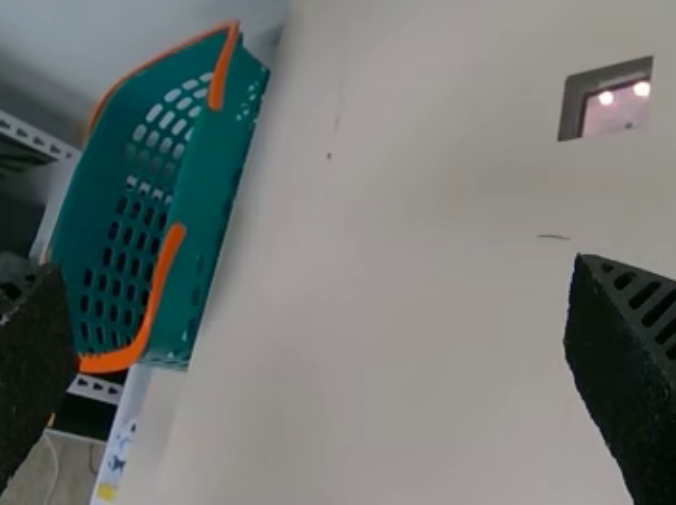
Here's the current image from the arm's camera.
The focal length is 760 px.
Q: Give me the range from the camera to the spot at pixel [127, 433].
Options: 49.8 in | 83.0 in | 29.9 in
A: 49.8 in
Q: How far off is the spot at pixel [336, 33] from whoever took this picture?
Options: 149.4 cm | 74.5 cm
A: 74.5 cm
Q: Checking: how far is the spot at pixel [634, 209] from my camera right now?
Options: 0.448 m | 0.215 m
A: 0.448 m
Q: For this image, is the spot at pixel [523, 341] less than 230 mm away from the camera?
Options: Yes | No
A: No
